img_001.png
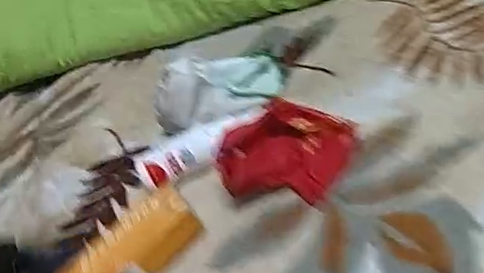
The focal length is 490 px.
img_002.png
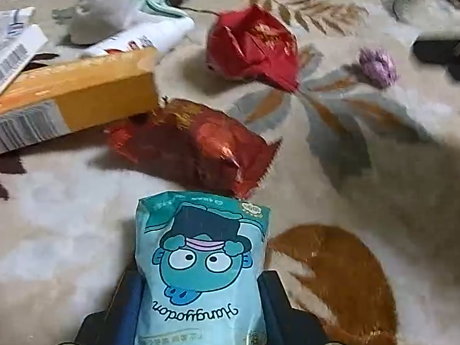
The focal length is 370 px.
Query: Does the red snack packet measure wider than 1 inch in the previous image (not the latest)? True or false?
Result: true
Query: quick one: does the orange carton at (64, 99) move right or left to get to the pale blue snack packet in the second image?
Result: right
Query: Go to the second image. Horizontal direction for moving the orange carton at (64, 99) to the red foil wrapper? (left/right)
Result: right
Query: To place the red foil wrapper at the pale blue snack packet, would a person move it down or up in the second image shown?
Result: down
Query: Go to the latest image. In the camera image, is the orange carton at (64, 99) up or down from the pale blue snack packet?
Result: up
